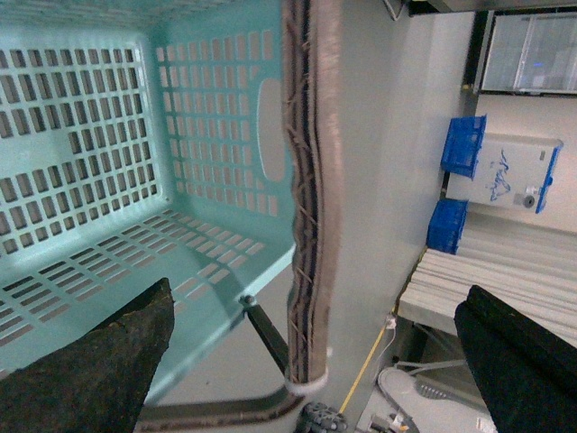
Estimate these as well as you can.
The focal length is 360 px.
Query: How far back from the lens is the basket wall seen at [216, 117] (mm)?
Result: Its depth is about 360 millimetres.
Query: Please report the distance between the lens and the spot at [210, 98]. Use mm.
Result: The depth is 354 millimetres.
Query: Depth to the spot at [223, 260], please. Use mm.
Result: About 354 millimetres.
